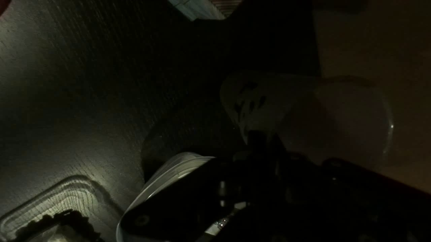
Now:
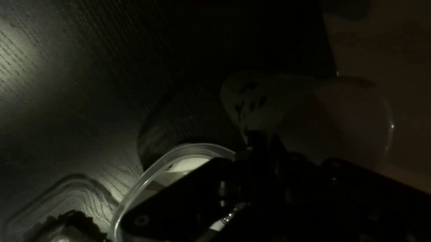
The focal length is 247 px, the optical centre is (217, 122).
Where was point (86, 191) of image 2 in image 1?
[86, 192]
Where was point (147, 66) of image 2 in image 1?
[160, 78]
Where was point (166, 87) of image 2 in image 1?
[175, 99]
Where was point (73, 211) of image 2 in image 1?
[70, 210]
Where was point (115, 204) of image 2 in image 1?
[113, 205]
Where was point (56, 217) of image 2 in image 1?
[52, 216]
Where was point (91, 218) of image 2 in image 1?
[86, 218]
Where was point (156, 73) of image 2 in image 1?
[167, 85]
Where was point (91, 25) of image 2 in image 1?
[113, 36]
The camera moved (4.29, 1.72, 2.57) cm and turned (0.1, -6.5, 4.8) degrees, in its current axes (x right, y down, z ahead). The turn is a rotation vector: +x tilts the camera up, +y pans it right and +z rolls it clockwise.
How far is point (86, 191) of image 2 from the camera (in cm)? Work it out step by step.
Match in image 1: (86, 192)
Lens distortion: small
Corrected for the turn = (86, 192) rotated by (-0.1, 6.5, -4.8) degrees = (126, 198)
Parallax in x = 126 - 86 = 40 px
Pixels from centre = 126 - 217 = -91 px
Depth = (focal length * move right - pixels from centre * move ahead) / parallax = (247 * 4.29 - (-91) * 2.57) / 40 = (1059.63 - (-233.87)) / 40 = 1293.5 / 40 = 32.3 cm
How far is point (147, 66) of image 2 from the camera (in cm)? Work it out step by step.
Match in image 1: (160, 78)
Lens distortion: small
Corrected for the turn = (160, 78) rotated by (-0.1, 6.5, -4.8) degrees = (185, 83)
Parallax in x = 185 - 147 = 38 px
Pixels from centre = 185 - 217 = -32 px
Depth = (focal length * move right - pixels from centre * move ahead) / parallax = (247 * 4.29 - (-32) * 2.57) / 38 = (1059.63 - (-82.24)) / 38 = 1141.87 / 38 = 30.0 cm
